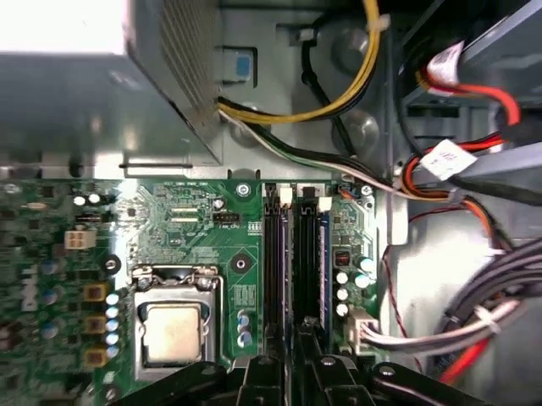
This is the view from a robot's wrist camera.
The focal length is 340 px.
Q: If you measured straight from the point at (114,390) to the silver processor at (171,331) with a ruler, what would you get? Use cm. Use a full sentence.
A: Between the point at (114,390) and the silver processor at (171,331), the distance is 4.9 centimetres.
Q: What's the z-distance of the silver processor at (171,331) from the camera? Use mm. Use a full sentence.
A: Relative to the camera, the silver processor at (171,331) sits at a depth of 189 millimetres.
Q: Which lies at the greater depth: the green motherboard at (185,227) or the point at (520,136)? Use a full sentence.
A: Ranking the green motherboard at (185,227) and the point at (520,136) by depth, the farther comes out as the green motherboard at (185,227).
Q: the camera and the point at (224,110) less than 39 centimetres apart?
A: Yes
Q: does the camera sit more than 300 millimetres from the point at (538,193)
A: No
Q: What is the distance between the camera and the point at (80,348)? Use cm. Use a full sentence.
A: The camera is separated from the point at (80,348) by 19.2 centimetres.
